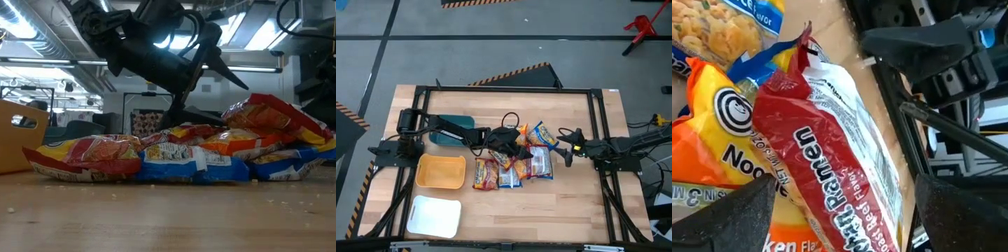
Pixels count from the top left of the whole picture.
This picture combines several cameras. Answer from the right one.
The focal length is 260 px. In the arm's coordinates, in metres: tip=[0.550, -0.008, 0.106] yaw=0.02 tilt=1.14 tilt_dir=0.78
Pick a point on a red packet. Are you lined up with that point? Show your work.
Red packet: at (837, 151)
Spot straight below the gripper: (831, 184)
Error right in the picture ≈ -0.003 m
Error up in the picture ≈ 0.013 m
Picture right, in the arm's axes = (cos(yaw), sin(yaw)) = (cos(0.02), sin(0.02)) = (1.000, 0.020)
Picture up, in the arm's axes = (-sin(yaw), cos(yaw)) = (-0.020, 1.000)
Move = error right × picture right + error up × picture up = -0.003 × (1.000, 0.020) + 0.013 × (-0.020, 1.000) = (-0.003, 0.013) m
Target = tip + move = (0.550, -0.008) + (-0.003, 0.013) = (0.547, 0.005) m
Distance to move = √((-0.003)² + 0.013²) = 0.013 m
Lined up (within 0.02 m)? 0.013 < 0.02, so yes
